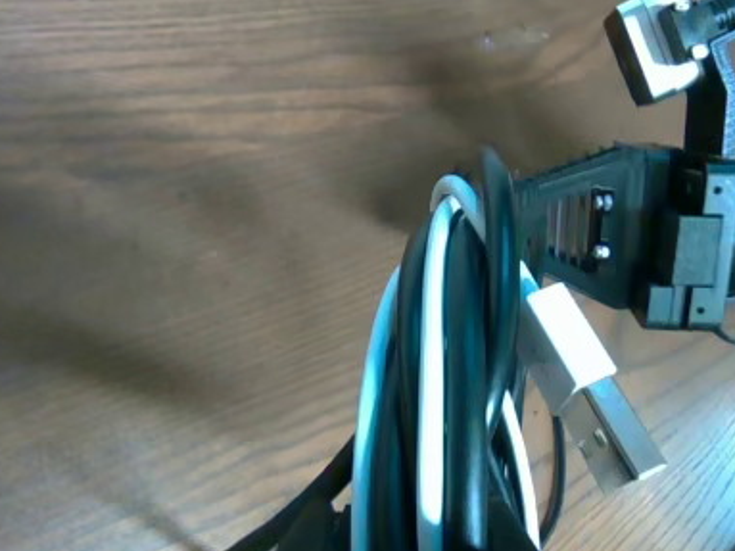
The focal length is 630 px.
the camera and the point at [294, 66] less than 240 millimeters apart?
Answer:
Nope
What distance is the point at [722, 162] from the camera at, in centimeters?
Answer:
22.4 centimeters
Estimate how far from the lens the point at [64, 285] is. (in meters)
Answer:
0.299 meters
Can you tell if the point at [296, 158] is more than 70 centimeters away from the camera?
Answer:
Nope
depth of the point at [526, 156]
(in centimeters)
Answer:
46.1 centimeters
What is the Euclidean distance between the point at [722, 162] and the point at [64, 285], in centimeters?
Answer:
28.7 centimeters
